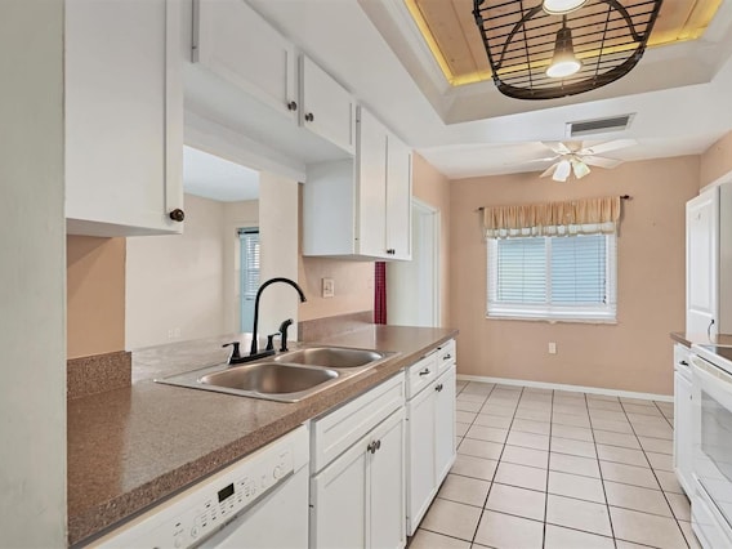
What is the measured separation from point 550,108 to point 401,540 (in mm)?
2405

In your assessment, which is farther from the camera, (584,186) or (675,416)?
(584,186)

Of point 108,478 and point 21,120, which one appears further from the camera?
point 108,478

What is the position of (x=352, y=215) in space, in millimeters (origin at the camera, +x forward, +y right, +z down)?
(2146, -70, -314)

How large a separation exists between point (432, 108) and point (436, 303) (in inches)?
101

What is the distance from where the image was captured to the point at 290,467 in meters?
1.06

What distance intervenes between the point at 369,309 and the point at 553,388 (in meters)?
2.79

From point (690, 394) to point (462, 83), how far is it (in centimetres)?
223

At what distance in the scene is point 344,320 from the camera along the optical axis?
8.80ft

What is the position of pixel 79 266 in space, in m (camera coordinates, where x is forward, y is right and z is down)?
(1.18, -0.83, -0.02)

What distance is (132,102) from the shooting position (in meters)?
1.02

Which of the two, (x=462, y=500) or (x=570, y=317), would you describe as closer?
(x=462, y=500)

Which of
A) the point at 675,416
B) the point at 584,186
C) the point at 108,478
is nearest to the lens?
the point at 108,478

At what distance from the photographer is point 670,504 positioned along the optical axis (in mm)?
2259

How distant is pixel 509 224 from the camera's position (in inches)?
182

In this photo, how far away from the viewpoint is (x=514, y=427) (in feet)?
11.3

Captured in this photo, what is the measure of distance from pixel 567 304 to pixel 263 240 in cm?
366

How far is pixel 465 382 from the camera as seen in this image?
4.85 metres

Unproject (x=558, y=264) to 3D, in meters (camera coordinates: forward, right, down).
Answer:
(4.56, 2.23, -0.11)

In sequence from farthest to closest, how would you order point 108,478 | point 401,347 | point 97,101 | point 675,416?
point 675,416 → point 401,347 → point 97,101 → point 108,478

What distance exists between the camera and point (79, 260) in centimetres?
118

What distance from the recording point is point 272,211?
7.69 ft

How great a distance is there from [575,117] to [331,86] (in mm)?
1557
